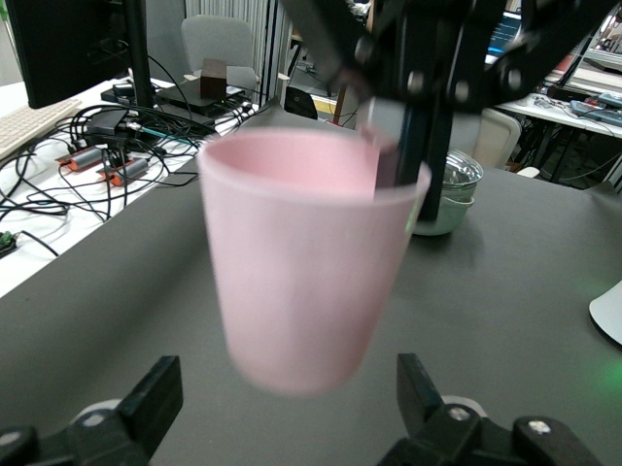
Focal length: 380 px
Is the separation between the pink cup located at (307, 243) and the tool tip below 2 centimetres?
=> Nope
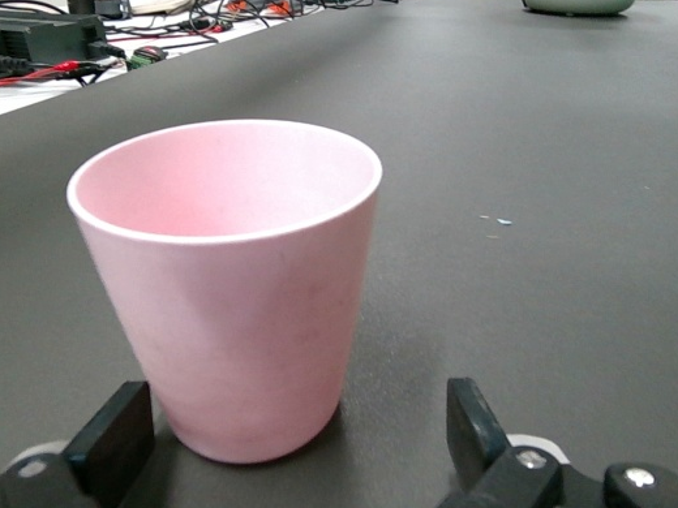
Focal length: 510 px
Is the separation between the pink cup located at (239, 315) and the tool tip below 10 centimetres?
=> Yep
